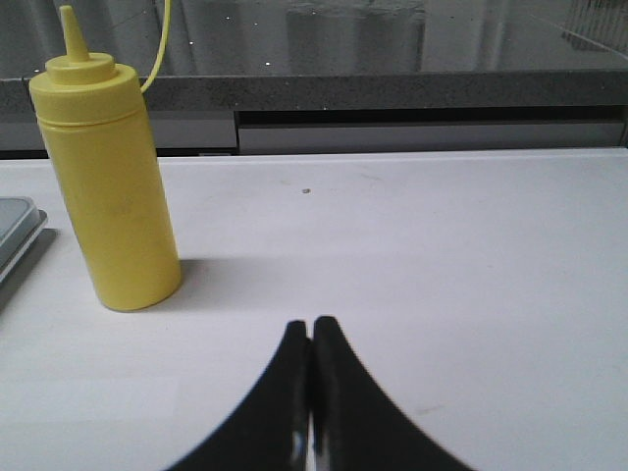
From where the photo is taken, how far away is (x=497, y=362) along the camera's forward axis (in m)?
0.307

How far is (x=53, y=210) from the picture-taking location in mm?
482

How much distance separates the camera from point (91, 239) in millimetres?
319

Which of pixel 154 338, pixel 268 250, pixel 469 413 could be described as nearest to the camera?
pixel 469 413

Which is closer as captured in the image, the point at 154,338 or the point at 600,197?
the point at 154,338

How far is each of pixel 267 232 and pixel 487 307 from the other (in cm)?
19.8

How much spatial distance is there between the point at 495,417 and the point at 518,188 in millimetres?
290

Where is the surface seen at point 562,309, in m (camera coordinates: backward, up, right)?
(-0.347, -0.061, 0.179)

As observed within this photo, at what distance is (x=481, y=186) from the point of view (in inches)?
19.90

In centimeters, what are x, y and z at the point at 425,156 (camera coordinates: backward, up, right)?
(-57.0, 8.0, 13.5)

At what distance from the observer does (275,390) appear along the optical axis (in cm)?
8.1

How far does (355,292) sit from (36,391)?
0.717ft

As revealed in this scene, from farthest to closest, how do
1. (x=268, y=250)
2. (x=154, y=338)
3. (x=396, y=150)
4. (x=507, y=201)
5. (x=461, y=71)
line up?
(x=396, y=150), (x=461, y=71), (x=507, y=201), (x=268, y=250), (x=154, y=338)

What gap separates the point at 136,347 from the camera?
0.324 meters

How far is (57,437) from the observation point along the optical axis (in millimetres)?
269

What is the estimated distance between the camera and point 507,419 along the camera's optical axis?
27.3 centimetres

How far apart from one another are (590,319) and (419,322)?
11.7 cm

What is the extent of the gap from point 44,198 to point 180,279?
22.2 centimetres

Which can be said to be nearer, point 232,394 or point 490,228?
point 232,394

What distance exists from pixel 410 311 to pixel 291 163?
0.884 feet

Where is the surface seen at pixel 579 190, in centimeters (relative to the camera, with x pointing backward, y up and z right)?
(-49.3, 3.4, 27.1)

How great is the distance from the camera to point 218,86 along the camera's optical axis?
0.530 m

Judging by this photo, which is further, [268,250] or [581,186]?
[581,186]
